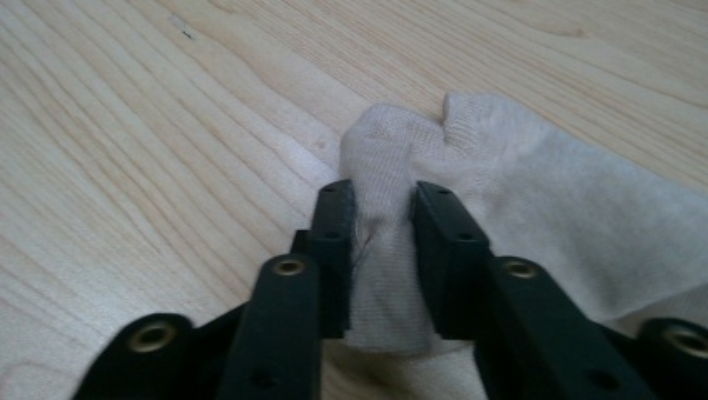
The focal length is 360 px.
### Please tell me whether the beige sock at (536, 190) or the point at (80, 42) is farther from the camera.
The point at (80, 42).

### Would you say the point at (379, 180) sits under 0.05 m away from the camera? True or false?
False.

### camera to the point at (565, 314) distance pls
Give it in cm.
Approx. 5.7 cm.

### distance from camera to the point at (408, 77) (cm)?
Approx. 14.2 cm.

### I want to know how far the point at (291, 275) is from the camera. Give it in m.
Approx. 0.067 m.

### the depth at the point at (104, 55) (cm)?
Approx. 13.8 cm.

